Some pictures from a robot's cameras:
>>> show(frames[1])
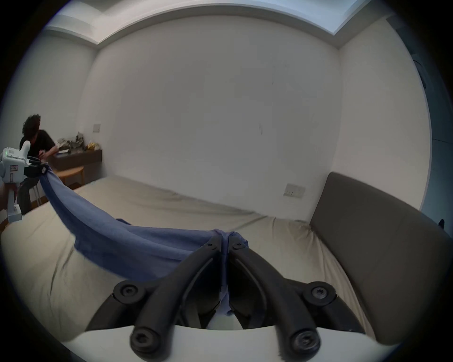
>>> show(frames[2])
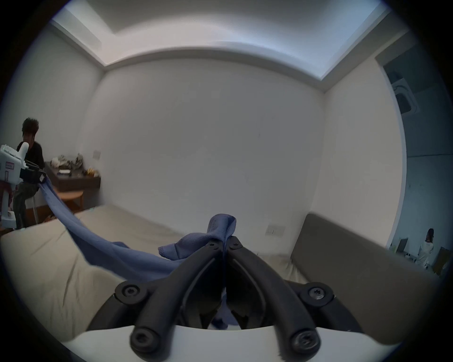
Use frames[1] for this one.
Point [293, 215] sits 1.041 m from the camera.
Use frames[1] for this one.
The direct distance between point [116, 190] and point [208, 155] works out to 0.818 m.
